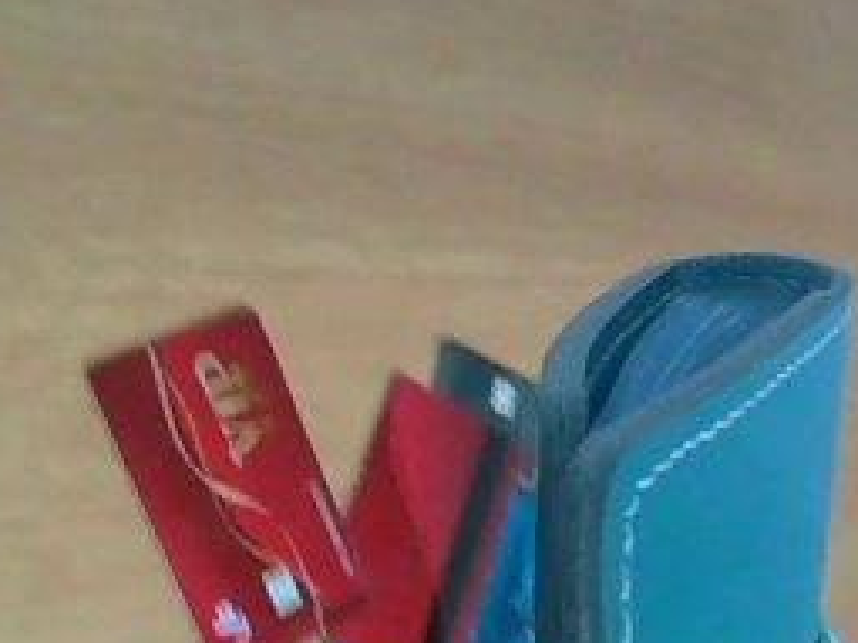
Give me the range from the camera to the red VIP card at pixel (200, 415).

35.0 cm.

